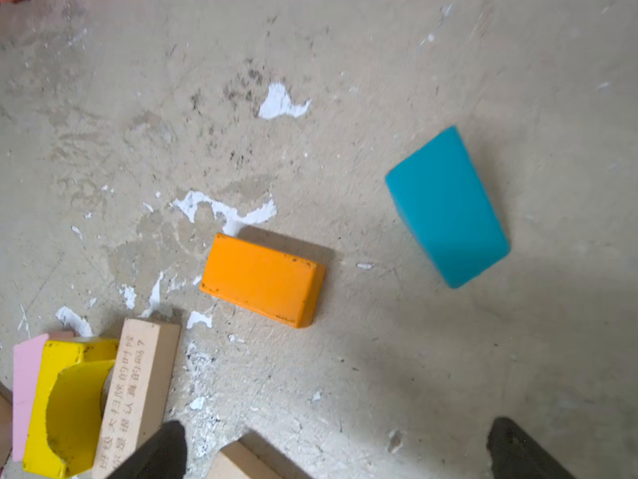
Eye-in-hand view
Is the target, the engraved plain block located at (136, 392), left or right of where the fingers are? left
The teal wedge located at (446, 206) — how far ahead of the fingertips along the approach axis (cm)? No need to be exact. ~6 centimetres
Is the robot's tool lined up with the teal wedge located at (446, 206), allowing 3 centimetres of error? no
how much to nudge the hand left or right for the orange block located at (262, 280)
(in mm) 32 millimetres to the left
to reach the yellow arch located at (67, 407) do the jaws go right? no
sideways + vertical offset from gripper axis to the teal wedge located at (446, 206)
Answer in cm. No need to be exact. 4 centimetres to the right / 4 centimetres up
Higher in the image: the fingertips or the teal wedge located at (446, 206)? the teal wedge located at (446, 206)
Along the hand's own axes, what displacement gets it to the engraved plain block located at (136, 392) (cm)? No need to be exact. 10 centimetres to the left / 5 centimetres down / 6 centimetres forward
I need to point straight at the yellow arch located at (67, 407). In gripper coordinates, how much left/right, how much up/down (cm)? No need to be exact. 14 centimetres to the left / 6 centimetres down
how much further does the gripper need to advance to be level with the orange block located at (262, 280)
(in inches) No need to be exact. ~3 inches
